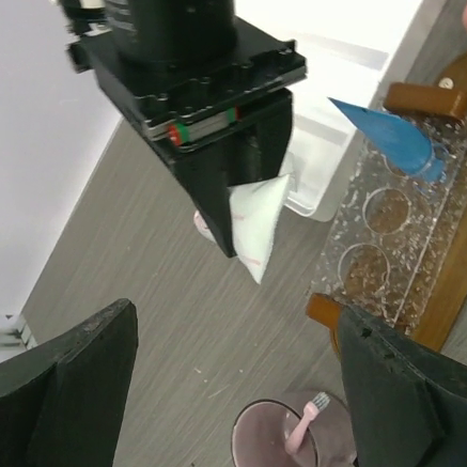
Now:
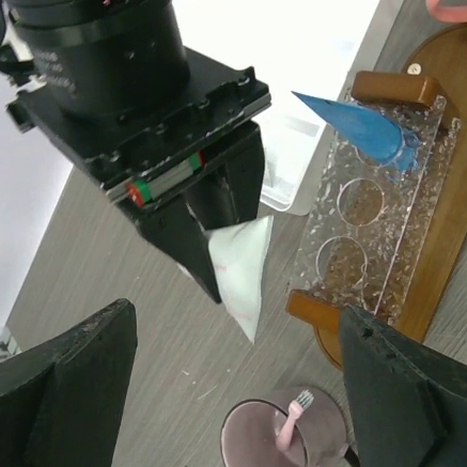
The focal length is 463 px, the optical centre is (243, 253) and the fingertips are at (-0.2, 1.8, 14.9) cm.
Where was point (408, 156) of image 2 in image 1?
[437, 168]
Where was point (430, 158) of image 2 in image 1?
[458, 172]
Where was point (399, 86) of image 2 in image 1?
[432, 98]
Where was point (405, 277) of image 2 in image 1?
[425, 288]
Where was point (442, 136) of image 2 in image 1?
out of view
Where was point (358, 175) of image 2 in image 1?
[385, 184]
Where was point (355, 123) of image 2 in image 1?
[387, 132]
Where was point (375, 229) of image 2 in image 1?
[400, 238]
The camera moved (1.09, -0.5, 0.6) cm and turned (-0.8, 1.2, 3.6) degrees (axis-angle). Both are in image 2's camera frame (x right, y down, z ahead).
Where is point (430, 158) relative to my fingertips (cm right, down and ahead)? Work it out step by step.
In image 1: (458, 172)
Lens distortion: small, but the shift is too small to rely on once the turn is undone
Depth ≈ 32.0 cm
Right of the camera = (x - centre x) × depth / focal length = (430 - 243) × 32.0 / 463 = 12.9 cm
Down from the camera = (y - centre y) × depth / focal length = (158 - 253) × 32.0 / 463 = -6.6 cm
Offset = (right, down, depth) - fingertips = (12.9, -6.6, 32.0) - (-0.2, 1.8, 14.9) = (13.1, -8.4, 17.1) cm
Would closing now pinch that exact spot? no
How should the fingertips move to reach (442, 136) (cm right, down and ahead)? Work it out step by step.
In image 1: out of view, so can't triangulate
Depth ≈ 32.8 cm
Right of the camera ≈ 14.3 cm
Down from the camera ≈ -8.3 cm
Offset = (right, down, depth) - fingertips = (14.3, -8.3, 32.8) - (-0.2, 1.8, 14.9) = (14.5, -10.1, 17.9) cm
Would closing now pinch that exact spot? no
